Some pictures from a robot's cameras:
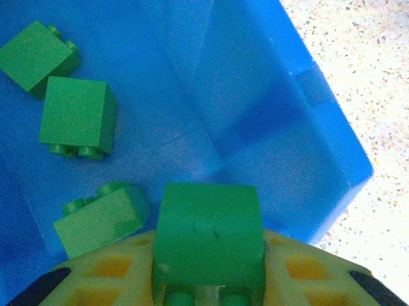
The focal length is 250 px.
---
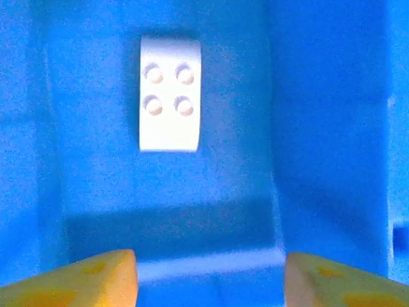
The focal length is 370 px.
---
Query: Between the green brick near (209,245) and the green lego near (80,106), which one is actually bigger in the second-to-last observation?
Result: The green lego
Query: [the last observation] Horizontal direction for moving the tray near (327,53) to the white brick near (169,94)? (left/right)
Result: Left
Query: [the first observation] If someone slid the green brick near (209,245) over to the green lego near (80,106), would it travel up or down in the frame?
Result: Up
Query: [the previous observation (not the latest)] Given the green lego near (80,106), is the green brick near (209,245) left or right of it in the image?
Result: Right
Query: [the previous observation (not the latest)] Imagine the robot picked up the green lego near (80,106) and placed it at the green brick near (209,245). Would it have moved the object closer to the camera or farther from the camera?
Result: Closer
